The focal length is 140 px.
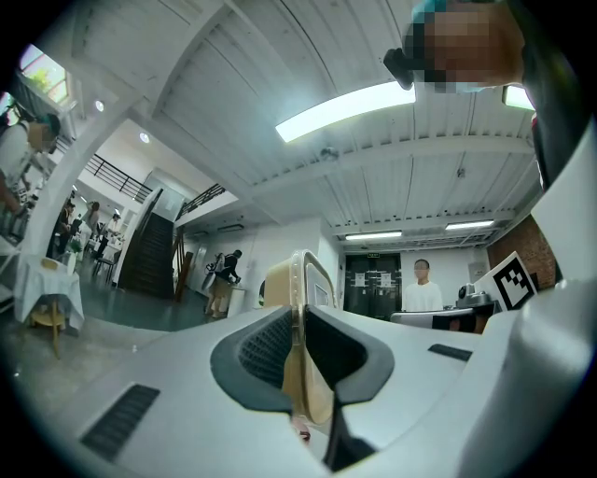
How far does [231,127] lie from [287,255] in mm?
2741

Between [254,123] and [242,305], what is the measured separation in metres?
4.01

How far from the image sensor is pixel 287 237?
11.760 ft

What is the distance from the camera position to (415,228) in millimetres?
2947

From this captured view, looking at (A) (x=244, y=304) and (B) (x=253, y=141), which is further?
(A) (x=244, y=304)

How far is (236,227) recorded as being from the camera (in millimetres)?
3931

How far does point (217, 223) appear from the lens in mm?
4856

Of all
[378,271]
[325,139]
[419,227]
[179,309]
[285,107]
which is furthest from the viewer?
[378,271]

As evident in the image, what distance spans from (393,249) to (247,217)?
16.530 ft

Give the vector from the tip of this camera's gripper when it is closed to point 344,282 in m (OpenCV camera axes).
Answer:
(1.806, 1.701, 5.119)

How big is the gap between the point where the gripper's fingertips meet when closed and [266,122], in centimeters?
209.5

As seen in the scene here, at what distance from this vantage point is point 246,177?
2.51 metres

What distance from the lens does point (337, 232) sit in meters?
3.94

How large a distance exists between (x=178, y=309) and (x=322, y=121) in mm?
4144

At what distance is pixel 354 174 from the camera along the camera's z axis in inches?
83.48

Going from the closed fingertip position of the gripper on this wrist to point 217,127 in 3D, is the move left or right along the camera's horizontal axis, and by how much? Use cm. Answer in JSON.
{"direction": "left", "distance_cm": 114.3}

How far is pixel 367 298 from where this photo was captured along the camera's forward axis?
15.211ft

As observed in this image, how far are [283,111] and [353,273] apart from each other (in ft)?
17.70

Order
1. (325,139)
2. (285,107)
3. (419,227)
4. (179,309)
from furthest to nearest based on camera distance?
(419,227) → (179,309) → (325,139) → (285,107)

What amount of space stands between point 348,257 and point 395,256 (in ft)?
5.98

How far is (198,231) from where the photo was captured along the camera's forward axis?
5544 mm

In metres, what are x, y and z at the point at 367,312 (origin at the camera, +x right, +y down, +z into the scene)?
(2.483, 2.701, 4.455)

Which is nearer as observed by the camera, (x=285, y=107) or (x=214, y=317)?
(x=285, y=107)

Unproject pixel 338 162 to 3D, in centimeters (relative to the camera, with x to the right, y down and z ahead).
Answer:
(56.5, -106.3, 182.6)

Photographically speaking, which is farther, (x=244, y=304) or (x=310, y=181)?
(x=244, y=304)

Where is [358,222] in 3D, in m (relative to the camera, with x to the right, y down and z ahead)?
(1.606, -0.400, 3.570)

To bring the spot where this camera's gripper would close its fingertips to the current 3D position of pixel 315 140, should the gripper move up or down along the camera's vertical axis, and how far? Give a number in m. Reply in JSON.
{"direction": "up", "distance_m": 1.365}
